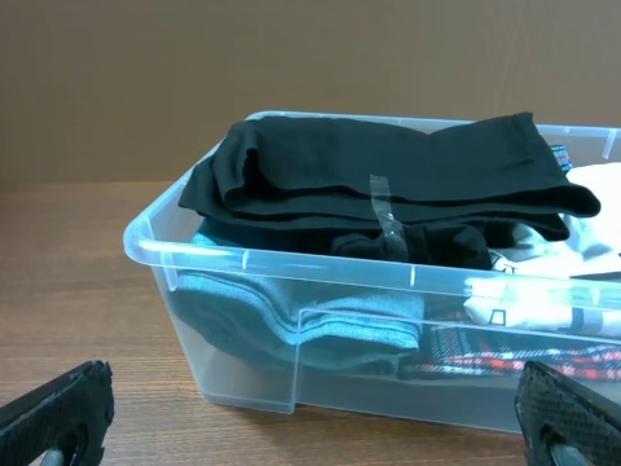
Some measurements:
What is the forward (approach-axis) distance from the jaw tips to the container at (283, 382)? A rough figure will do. 13 centimetres
